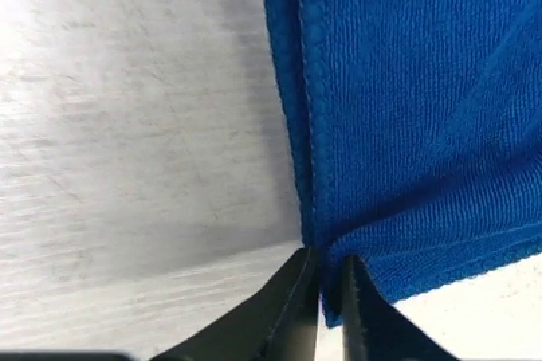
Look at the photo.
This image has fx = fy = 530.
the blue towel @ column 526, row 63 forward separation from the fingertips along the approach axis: 42 millimetres.
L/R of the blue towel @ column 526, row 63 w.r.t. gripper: Right.
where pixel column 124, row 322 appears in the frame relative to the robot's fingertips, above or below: Below.
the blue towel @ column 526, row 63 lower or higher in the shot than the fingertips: Higher.
